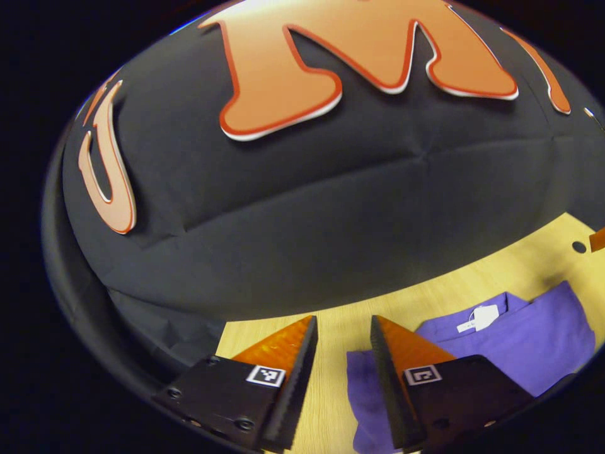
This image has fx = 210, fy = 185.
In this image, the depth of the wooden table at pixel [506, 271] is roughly 26.4 centimeters.
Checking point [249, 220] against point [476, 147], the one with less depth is point [476, 147].
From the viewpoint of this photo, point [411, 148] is 20.6 centimeters away.
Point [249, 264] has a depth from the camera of 34.9 centimeters.
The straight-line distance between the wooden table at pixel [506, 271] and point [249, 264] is 55.1 centimeters.
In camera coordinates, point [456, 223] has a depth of 26.2 centimeters.
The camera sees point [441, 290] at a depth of 33.3 centimeters.
